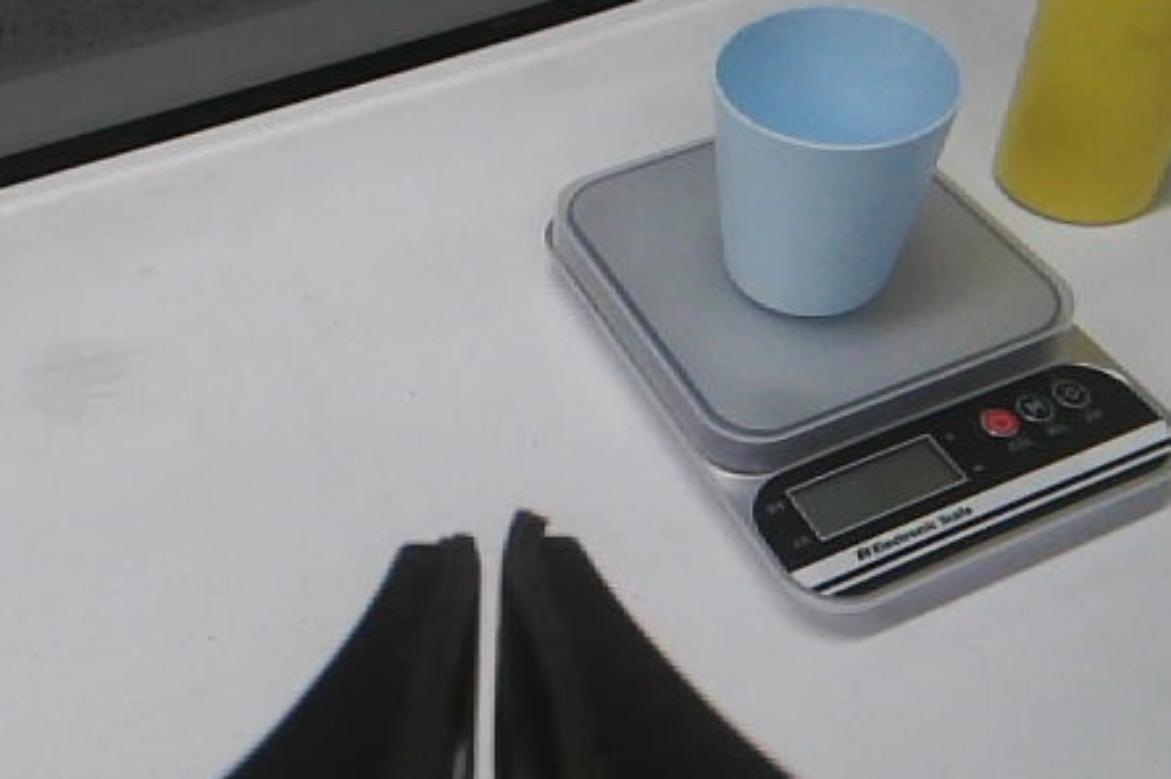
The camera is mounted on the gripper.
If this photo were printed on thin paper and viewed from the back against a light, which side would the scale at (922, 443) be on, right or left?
left
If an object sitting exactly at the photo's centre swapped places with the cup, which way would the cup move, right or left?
left
